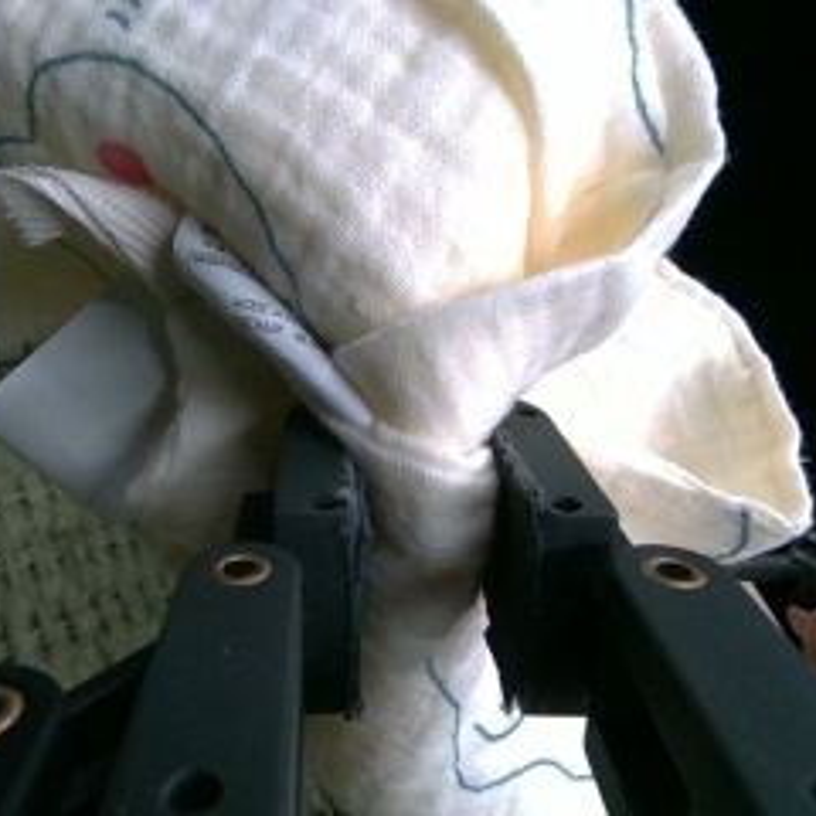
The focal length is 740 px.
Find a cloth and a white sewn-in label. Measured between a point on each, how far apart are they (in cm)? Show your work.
Cloth: pixel (440, 161), depth ≈ 8.2 cm
White sewn-in label: pixel (219, 277), depth ≈ 8.6 cm
Offset across the image ≈ 2.8 cm
Depth offset = 8.6 - 8.2 = 0.4 cm
Straight-line distance = sqrt(offset across the image^2 + depth offset^2) = sqrt(2.8^2 + 0.4^2) = 2.8 cm
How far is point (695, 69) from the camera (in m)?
0.089
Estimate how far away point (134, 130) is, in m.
0.086
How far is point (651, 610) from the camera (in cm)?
6.4
